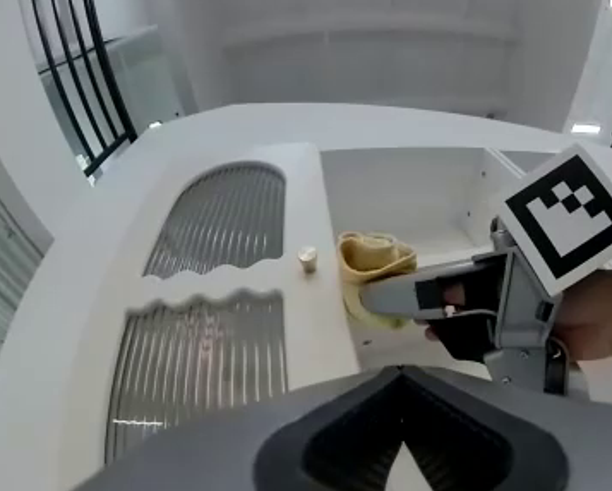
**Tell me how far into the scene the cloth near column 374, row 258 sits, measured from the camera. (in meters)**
around 0.200m

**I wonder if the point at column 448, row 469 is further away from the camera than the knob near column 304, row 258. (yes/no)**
no

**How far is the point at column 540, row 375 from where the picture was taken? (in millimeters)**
around 103mm

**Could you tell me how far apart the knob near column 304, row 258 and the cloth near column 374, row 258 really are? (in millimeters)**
around 83mm

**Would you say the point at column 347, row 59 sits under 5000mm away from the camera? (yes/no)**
yes

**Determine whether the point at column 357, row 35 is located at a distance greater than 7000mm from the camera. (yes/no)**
no

